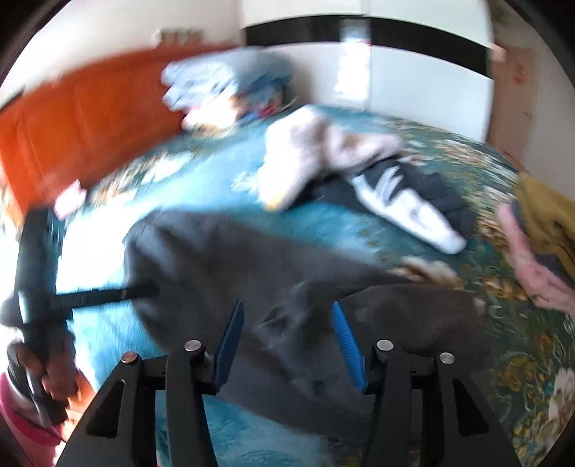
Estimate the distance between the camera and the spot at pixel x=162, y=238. roughly 28.2 cm
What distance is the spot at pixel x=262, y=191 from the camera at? roughly 38.7 cm
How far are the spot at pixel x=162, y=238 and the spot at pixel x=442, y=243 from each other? roughly 40.8 cm
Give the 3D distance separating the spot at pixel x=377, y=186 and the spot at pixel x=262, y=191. roughly 20.7 cm
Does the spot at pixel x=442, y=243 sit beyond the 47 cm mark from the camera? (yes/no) no
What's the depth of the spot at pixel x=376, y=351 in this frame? roughly 6.9 cm
